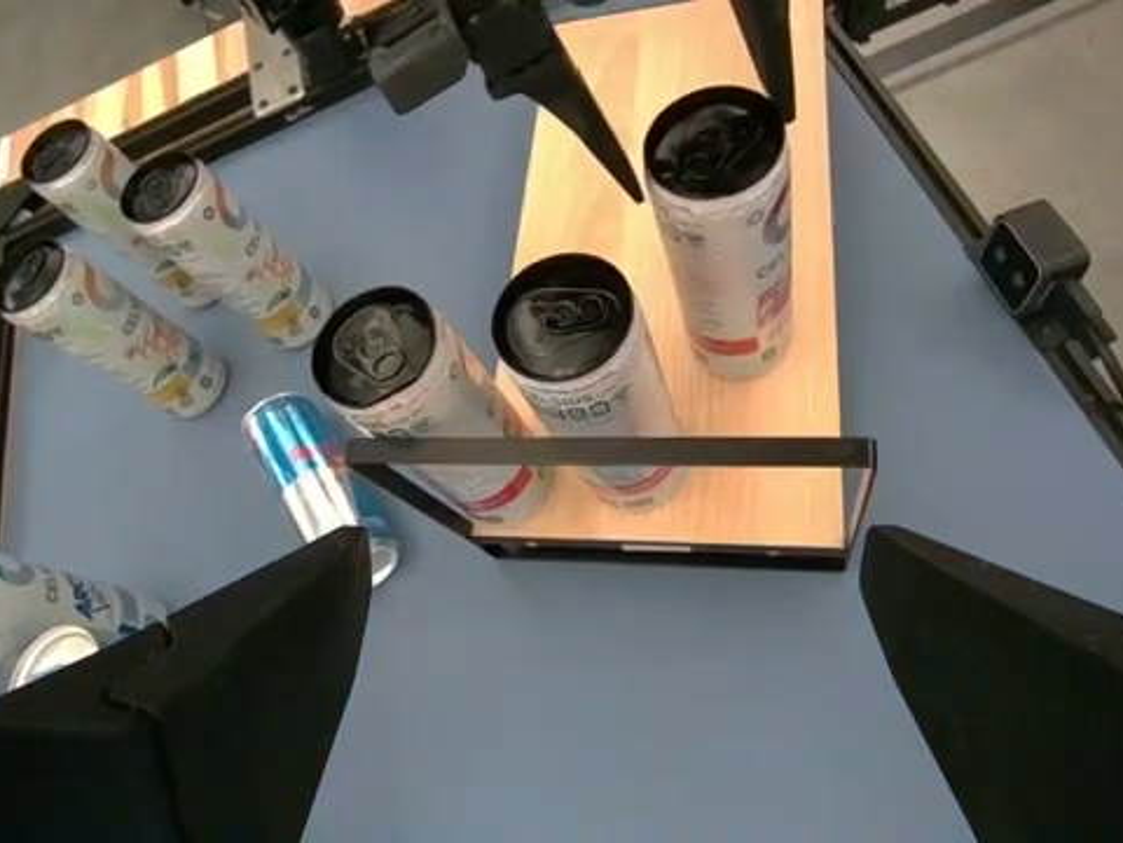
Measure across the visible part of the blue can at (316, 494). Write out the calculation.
Real size ~ 4.1 cm
Edges: (287, 511), (348, 476)
Apparent size = sqrt((348 - 287)**2 + (511 - 476)**2) = 70 px
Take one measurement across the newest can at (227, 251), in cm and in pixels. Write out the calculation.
Real size ~ 5.0 cm
Edges: (202, 277), (258, 221)
Apparent size = sqrt((258 - 202)**2 + (277 - 221)**2) = 79 px
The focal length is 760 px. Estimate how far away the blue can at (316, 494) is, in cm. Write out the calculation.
Depth = focal length * real size / apparent size = 760 * 4.1 / 70 = 44.5 cm
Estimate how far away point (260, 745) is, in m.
0.07
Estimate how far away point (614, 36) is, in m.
0.55
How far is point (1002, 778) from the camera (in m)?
0.08
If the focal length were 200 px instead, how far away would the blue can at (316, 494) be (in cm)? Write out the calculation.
Depth = focal length * real size / apparent size = 200 * 4.1 / 70 = 11.7 cm
